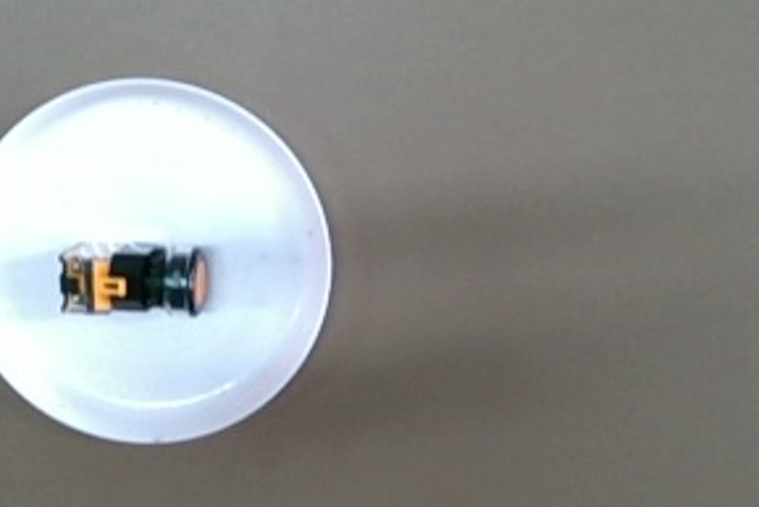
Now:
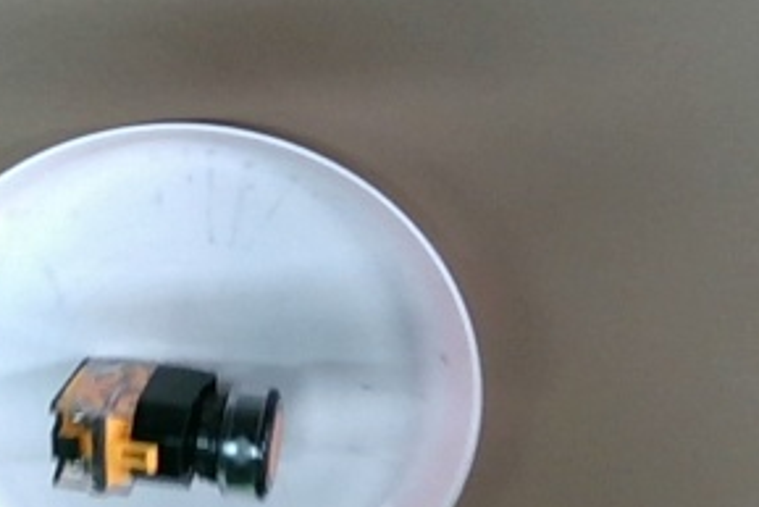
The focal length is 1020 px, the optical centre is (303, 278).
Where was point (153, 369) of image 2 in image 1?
[124, 244]
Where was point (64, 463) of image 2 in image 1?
[68, 298]
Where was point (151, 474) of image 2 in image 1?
[121, 298]
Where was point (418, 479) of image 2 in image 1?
[299, 316]
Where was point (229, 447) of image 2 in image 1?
[169, 280]
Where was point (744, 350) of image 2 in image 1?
[506, 225]
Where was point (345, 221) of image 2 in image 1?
[240, 143]
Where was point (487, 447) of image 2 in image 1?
[345, 298]
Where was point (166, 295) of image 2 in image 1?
[132, 196]
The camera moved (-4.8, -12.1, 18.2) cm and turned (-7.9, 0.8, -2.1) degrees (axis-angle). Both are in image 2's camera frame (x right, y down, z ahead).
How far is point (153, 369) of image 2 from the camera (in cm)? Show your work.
Match in image 1: (124, 244)
Lens distortion: small
Corrected for the turn = (124, 244) rotated by (7.9, -0.8, 2.1) degrees = (111, 94)
Shift in y = 94 - 369 = -275 px
Pixels from centre = 94 - 278 = -184 px
Depth = (focal length * move down - pixels from centre * move ahead) / shift = (1020 * (-12.1) - (-184) * 18.2) / (-275) = (-12342 - (-3348.8)) / (-275) = -8993.2 / (-275) = 32.7 cm
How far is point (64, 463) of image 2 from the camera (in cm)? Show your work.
Match in image 1: (68, 298)
Lens distortion: small
Corrected for the turn = (68, 298) rotated by (7.9, -0.8, 2.1) degrees = (53, 148)
Shift in y = 148 - 463 = -315 px
Pixels from centre = 148 - 278 = -130 px
Depth = (focal length * move down - pixels from centre * move ahead) / shift = (1020 * (-12.1) - (-130) * 18.2) / (-315) = (-12342 - (-2366)) / (-315) = -9976 / (-315) = 31.7 cm
